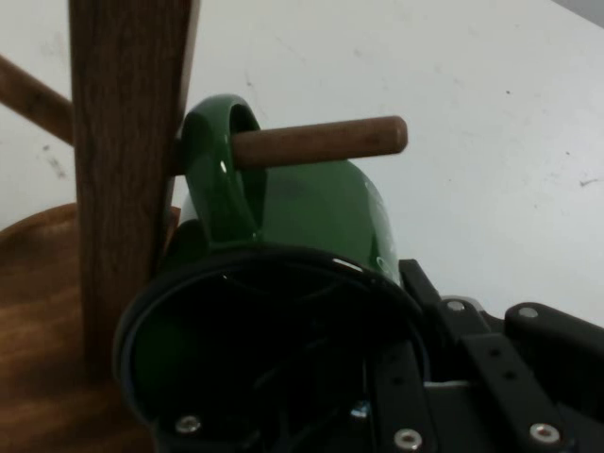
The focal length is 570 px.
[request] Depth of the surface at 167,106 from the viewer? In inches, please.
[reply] About 5.0 inches
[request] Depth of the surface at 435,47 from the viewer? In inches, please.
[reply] About 19.1 inches
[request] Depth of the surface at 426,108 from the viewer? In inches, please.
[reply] About 17.1 inches
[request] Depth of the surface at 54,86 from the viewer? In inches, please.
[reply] About 13.0 inches
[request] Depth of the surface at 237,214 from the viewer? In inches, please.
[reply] About 5.6 inches
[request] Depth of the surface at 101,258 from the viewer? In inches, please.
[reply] About 6.6 inches
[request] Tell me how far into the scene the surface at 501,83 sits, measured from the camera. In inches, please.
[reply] About 19.2 inches
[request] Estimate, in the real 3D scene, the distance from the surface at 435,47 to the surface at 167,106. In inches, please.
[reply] About 15.9 inches
